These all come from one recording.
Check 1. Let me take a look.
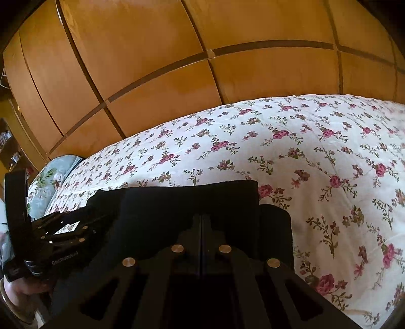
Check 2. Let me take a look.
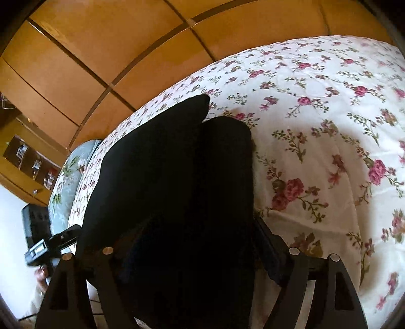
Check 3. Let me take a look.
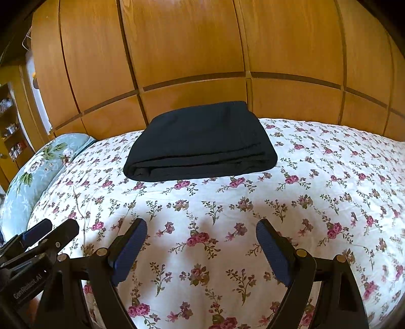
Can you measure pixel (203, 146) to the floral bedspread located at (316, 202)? 21.5 cm.
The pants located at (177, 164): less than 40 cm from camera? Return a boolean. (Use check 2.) True
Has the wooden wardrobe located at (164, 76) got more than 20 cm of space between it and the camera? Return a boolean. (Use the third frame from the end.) True
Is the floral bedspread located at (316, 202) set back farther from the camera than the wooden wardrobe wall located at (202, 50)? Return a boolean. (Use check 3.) False
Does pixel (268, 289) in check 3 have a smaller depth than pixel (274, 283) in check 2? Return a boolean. False
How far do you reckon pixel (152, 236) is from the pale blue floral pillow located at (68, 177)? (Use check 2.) 81.7 cm.
